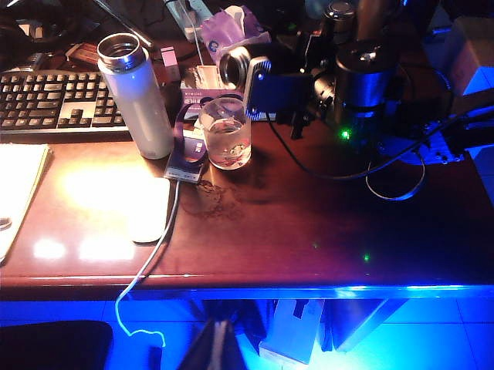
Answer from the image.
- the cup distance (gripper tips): 431 mm
